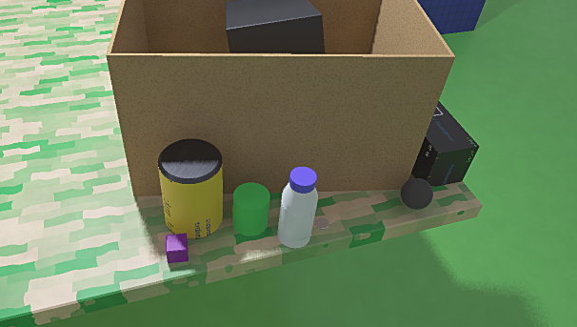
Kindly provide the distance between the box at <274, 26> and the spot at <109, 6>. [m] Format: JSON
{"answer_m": 0.602}

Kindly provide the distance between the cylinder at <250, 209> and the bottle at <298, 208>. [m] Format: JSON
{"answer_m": 0.062}

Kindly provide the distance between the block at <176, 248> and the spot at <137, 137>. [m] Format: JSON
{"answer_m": 0.140}

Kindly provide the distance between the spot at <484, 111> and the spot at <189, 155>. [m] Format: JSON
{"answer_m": 1.615}

